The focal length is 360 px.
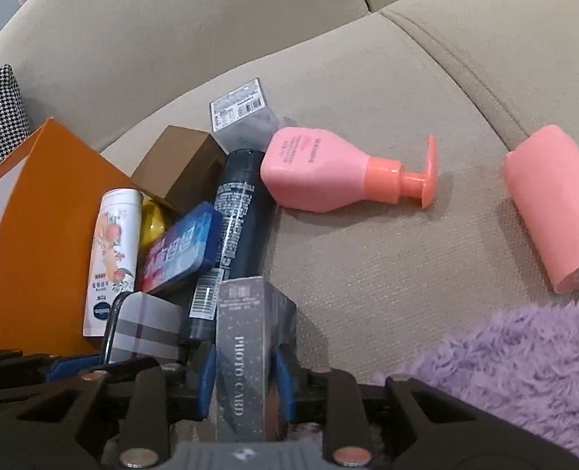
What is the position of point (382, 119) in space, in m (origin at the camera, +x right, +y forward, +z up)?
(0.077, 0.282, 0.095)

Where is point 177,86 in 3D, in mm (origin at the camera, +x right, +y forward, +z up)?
(-162, 499, 227)

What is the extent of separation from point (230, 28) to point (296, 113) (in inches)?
8.82

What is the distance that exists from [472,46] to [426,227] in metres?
0.21

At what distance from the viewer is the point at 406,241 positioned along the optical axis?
0.22 metres

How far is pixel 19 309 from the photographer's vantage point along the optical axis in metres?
0.20

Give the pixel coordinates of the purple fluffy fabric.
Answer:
[534,405]

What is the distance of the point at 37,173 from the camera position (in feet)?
0.80

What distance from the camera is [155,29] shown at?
1.426 ft

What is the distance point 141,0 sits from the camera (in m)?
0.41

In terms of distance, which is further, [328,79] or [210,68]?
[210,68]

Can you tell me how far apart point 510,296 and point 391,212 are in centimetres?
9.5

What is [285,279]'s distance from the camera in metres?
0.24

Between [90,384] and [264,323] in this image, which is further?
[264,323]

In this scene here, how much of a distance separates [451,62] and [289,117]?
0.536ft

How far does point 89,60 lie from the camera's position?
0.45 meters

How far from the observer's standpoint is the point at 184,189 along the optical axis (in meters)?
0.27

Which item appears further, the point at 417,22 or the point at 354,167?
the point at 417,22
